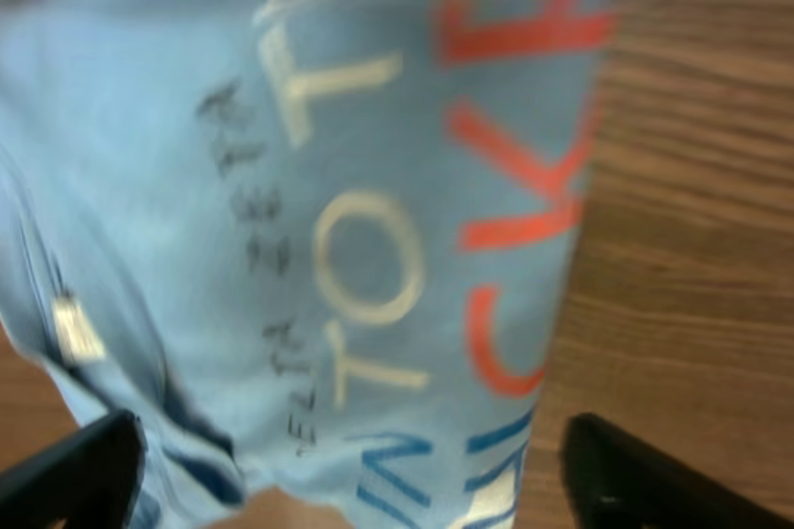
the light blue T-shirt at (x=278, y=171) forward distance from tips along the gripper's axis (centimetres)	11
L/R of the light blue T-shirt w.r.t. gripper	left
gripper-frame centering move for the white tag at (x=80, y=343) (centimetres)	left 13, then down 6
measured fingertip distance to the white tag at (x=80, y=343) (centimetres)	18
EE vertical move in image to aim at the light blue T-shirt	up
